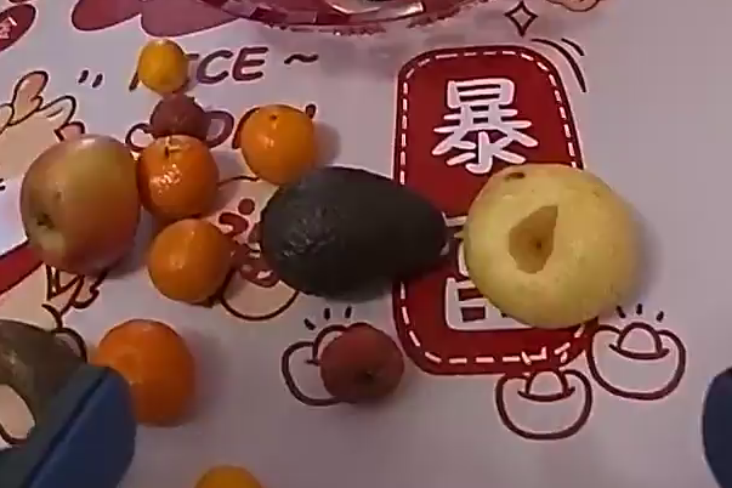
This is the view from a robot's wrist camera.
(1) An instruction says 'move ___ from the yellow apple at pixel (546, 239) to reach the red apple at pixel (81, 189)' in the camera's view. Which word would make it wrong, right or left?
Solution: right
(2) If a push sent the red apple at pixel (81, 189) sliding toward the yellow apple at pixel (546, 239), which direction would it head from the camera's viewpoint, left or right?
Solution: right
